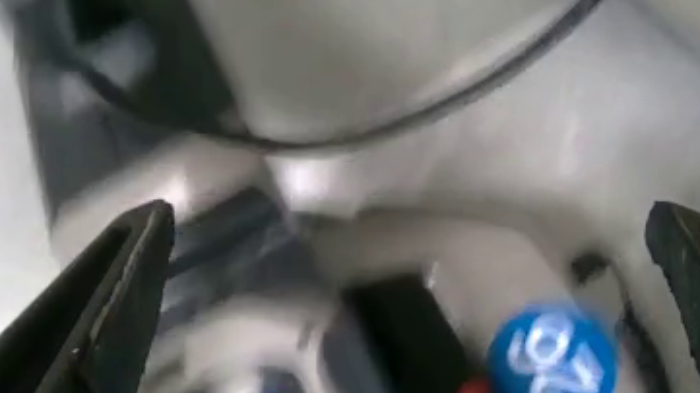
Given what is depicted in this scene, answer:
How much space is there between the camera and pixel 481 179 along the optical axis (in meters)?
0.855

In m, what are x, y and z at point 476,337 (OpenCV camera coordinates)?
(0.144, 0.161, 0.711)

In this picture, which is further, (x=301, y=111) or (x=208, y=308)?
(x=301, y=111)

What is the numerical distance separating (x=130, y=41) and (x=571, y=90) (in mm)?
562

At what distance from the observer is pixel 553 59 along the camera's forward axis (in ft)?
2.942

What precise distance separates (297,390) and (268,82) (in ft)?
1.476

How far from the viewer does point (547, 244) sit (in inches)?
30.92

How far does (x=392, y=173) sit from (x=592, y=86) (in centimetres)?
29.4

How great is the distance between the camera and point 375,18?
2.653ft

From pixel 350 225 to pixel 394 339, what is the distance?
224 millimetres

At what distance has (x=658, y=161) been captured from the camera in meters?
0.783

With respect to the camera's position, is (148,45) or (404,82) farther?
(404,82)

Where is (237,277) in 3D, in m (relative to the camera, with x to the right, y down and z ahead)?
(-0.094, 0.069, 0.539)

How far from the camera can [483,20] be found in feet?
2.908

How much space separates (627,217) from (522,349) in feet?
0.724

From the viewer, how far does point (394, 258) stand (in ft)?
2.719

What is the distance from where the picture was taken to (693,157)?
77.1 centimetres

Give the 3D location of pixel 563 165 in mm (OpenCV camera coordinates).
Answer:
(278, -40, 823)

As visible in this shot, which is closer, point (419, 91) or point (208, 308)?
point (208, 308)

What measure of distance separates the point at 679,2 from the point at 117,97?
623 mm

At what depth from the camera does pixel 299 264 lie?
1.768 feet
